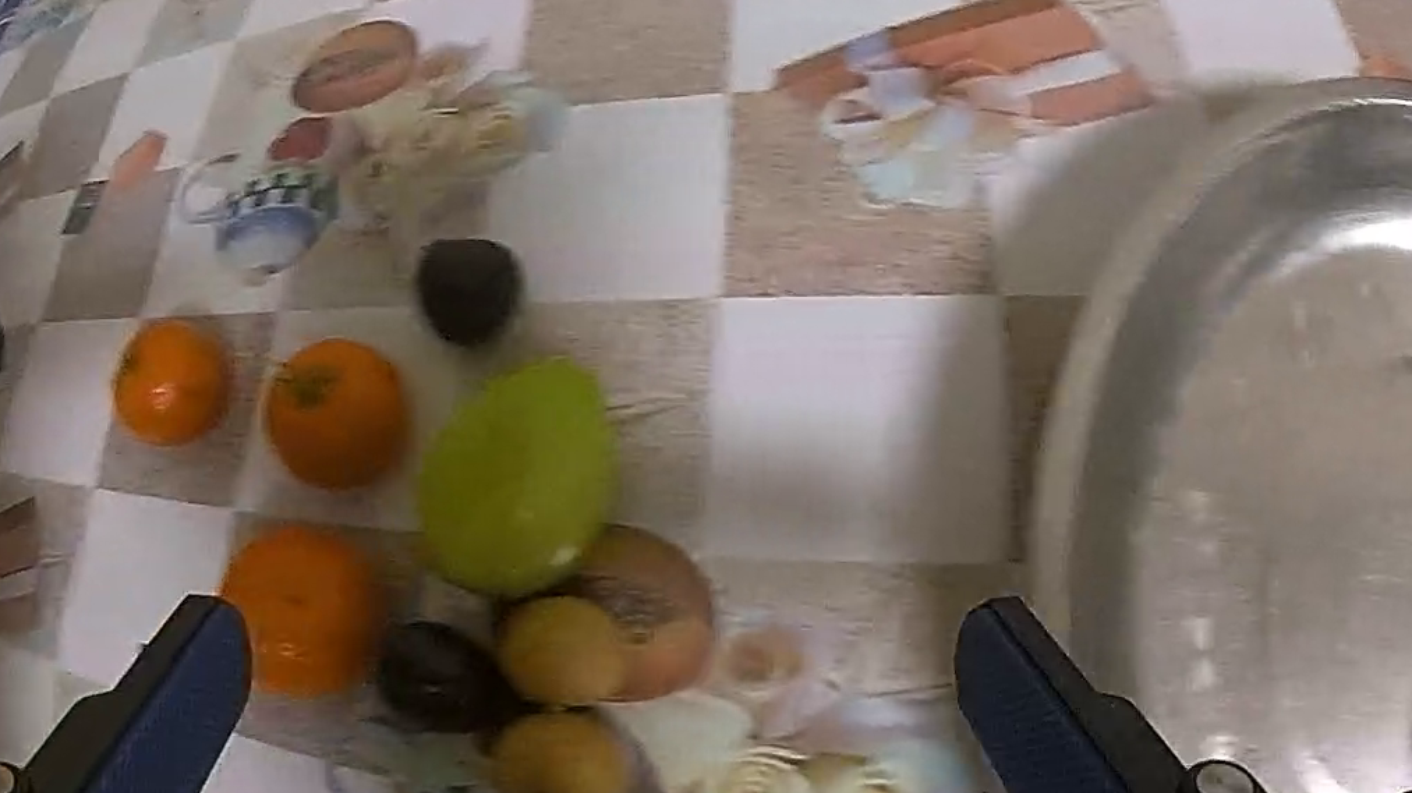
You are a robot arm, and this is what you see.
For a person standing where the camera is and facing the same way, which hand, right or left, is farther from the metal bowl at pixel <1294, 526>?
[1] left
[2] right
1

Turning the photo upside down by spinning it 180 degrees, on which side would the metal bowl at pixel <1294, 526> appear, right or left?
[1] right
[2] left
2

